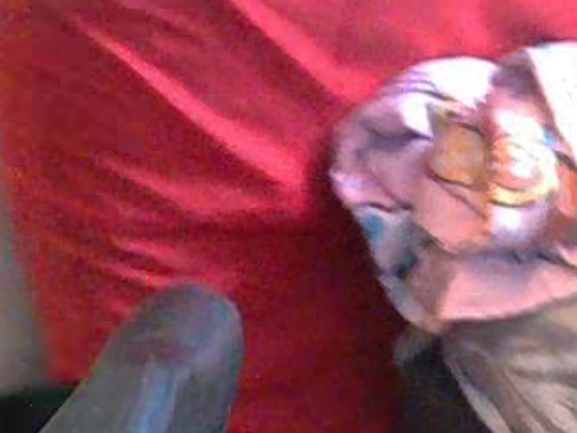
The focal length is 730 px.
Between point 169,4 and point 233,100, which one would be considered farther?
point 233,100

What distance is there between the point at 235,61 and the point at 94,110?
11.3 cm

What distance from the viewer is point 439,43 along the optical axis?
0.770m

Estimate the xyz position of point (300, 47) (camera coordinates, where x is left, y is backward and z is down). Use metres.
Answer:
(-0.012, -0.625, -0.140)

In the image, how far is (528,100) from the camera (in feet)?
2.151

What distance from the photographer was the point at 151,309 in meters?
0.092

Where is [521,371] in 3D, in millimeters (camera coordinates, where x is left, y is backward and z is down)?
(-217, -647, 145)

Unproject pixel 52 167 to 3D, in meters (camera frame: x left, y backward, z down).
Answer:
(0.182, -0.594, -0.036)

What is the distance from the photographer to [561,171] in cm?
60.9

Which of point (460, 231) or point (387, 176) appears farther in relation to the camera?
point (387, 176)

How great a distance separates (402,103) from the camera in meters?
0.736

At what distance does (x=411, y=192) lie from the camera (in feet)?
2.270

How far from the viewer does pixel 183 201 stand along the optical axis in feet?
2.105

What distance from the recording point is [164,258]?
26.23 inches

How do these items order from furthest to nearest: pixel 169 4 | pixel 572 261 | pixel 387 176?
pixel 387 176, pixel 572 261, pixel 169 4

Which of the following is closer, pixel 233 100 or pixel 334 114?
pixel 233 100

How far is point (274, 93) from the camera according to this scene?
25.21 inches

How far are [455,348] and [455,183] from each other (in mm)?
190

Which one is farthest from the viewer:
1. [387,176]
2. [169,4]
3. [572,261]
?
[387,176]

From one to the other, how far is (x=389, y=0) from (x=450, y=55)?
158 millimetres

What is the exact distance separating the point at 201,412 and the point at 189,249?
1.979 feet

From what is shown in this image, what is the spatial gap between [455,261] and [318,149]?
187mm

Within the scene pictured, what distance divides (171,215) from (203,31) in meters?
0.166
